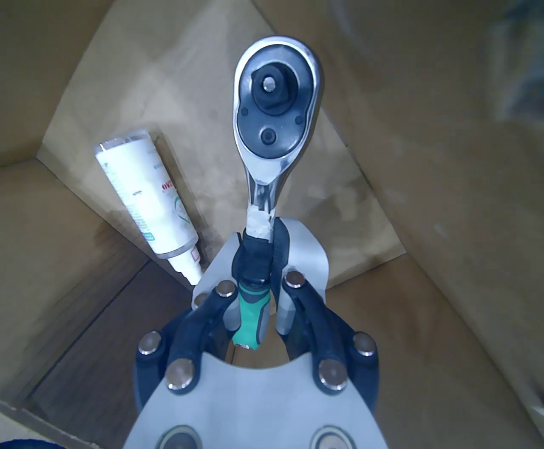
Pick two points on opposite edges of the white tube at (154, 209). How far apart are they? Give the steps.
Physical size ≈ 3.9 cm
Edge pixels: (133, 220), (180, 198)
Size in the image = sqrt((180 - 133)^2 + (220 - 198)^2) = 52 px
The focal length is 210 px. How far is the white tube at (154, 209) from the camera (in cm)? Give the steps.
Distance from the camera = focal length * physical size / size in the image = 210 * 3.9 / 52 = 15.8 cm
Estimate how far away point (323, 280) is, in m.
0.09
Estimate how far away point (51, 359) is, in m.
0.12
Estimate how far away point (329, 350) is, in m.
0.06
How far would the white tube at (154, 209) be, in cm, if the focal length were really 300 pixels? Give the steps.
Distance from the camera = focal length * physical size / size in the image = 300 * 3.9 / 52 = 22.5 cm
